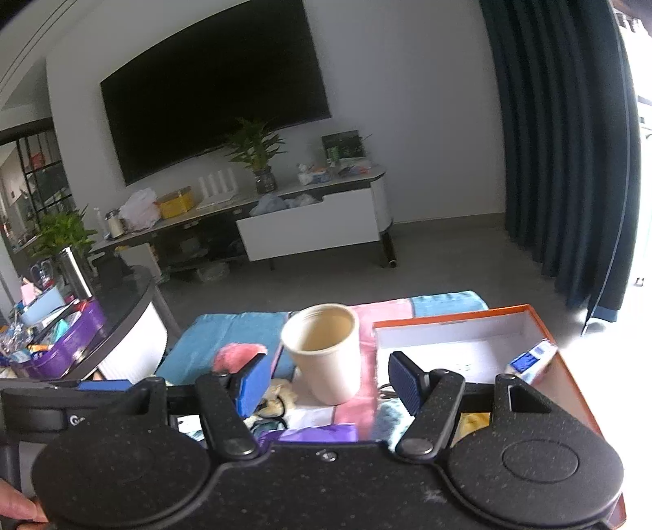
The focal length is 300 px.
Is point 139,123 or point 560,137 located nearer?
point 560,137

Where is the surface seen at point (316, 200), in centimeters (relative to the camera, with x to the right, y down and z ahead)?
(-4.7, -35.9, 124.4)

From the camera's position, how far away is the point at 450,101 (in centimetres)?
126.4

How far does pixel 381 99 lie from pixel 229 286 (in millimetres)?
1286

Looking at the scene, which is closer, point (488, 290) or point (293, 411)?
point (293, 411)

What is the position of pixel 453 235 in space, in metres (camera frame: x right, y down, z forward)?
(0.688, -0.279, 1.552)

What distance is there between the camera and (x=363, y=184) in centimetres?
122.9

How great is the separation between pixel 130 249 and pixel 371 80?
1599 millimetres

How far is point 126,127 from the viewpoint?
4.619ft

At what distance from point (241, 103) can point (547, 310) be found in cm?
168.6

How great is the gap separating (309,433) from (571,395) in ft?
0.92

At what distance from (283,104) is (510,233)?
53.15 inches

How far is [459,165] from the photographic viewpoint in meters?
1.44

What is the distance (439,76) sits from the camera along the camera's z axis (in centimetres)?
119.9

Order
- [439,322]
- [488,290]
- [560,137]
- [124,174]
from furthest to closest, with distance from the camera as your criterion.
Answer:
[124,174] > [488,290] > [560,137] > [439,322]

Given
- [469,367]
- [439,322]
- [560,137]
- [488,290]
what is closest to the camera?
[469,367]

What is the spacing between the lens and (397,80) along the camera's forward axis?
49.19 inches

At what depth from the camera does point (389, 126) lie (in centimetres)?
138.6

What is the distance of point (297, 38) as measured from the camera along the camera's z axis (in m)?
1.13

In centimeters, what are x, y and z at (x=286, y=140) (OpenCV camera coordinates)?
(-21.8, -77.0, 146.7)

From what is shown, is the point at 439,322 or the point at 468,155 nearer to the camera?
the point at 439,322

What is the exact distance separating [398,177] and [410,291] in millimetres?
675

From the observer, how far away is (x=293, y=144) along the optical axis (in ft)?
4.85
